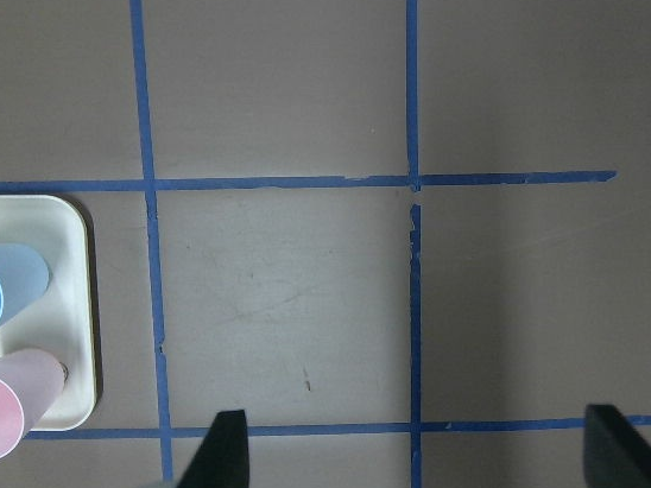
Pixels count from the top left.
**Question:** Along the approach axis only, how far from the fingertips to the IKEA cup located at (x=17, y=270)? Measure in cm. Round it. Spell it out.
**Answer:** Twenty-nine centimetres

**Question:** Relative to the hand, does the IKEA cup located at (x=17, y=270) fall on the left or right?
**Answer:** Left

